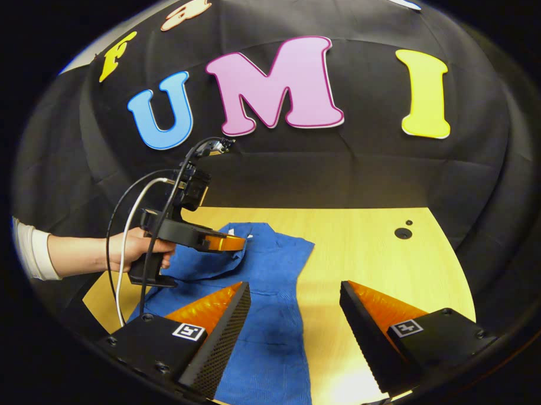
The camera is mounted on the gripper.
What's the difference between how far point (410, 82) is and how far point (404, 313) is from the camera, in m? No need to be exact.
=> ~0.21 meters
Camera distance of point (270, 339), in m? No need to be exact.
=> ~0.26 meters
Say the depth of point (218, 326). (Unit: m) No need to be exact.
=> ~0.08 meters
